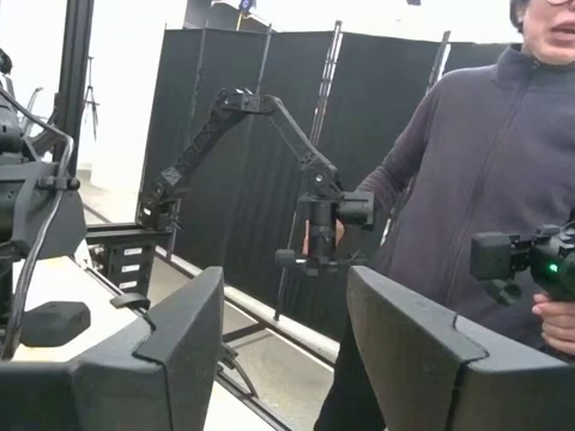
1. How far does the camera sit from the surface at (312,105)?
The camera sees the surface at (312,105) at a depth of 2.04 m.
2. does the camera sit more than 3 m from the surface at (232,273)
no
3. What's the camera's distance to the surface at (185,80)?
The image puts the surface at (185,80) at a depth of 2.61 m.
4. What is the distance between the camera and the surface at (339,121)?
Measured from the camera, the surface at (339,121) is 1.96 m away.
